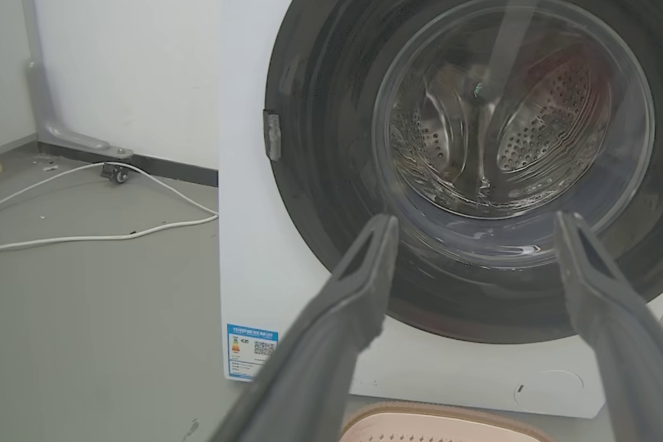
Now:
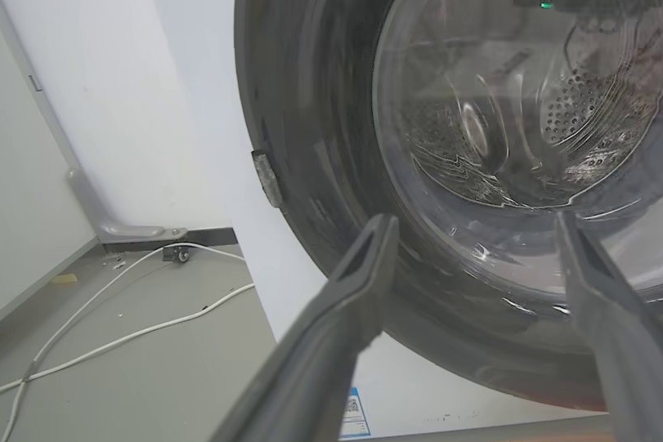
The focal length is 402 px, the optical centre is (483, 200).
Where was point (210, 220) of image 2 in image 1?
[161, 149]
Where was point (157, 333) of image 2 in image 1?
[78, 244]
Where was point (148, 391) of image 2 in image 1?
[59, 297]
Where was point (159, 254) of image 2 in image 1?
[97, 168]
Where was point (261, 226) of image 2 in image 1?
[248, 172]
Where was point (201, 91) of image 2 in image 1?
[236, 49]
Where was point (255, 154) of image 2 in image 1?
[267, 112]
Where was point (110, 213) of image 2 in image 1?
[57, 114]
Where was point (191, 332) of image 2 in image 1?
[114, 252]
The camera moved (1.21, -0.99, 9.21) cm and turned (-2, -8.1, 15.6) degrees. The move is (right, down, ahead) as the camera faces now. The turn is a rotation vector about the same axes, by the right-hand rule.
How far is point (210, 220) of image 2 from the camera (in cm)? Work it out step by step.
In image 1: (161, 149)
Lens distortion: too large to triangulate
Depth by eye ≈ 101.9 cm
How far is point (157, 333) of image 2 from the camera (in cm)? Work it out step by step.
In image 1: (78, 244)
Lens distortion: too large to triangulate
Depth by eye ≈ 78.9 cm
